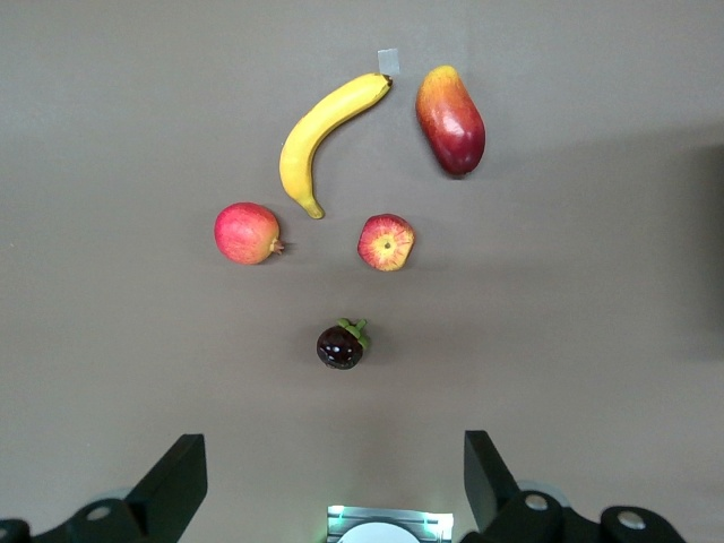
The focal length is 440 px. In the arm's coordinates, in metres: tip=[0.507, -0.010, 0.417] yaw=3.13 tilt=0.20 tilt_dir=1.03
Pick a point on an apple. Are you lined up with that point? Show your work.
Apple: at (386, 243)
Where the gripper would land: (388, 248)
Offset right in the picture: about -0.003 m
Offset up in the picture: about 0.006 m
Picture right, in the arm's axes = (cos(yaw), sin(yaw)) = (cos(3.13), sin(3.13)) = (-1.000, 0.012)
Picture up, in the arm's axes = (-sin(yaw), cos(yaw)) = (-0.012, -1.000)
Move = offset right * picture right + offset up * picture up = -0.003 * (-1.000, 0.012) + 0.006 * (-0.012, -1.000) = (0.003, -0.006) m
Target = tip + move = (0.507, -0.010) + (0.003, -0.006) = (0.510, -0.016) m
Length of the move = sqrt(0.003^2 + (-0.006)^2) = 0.007 m
Lined up (within 0.02 m)? 0.007 < 0.02, so yes
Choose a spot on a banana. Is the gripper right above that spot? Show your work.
Banana: at (358, 95)
Where the gripper would land: (388, 248)
Offset right in the picture: about -0.036 m
Offset up in the picture: about 0.172 m
Picture right, in the arm's axes = (cos(yaw), sin(yaw)) = (cos(3.13), sin(3.13)) = (-1.000, 0.012)
Picture up, in the arm's axes = (-sin(yaw), cos(yaw)) = (-0.012, -1.000)
Move = offset right * picture right + offset up * picture up = -0.036 * (-1.000, 0.012) + 0.172 * (-0.012, -1.000) = (0.034, -0.172) m
Target = tip + move = (0.507, -0.010) + (0.034, -0.172) = (0.541, -0.182) m
Length of the move = sqrt(0.034^2 + (-0.172)^2) = 0.175 m
Lined up (within 0.02 m)? 0.175 >= 0.02, so no
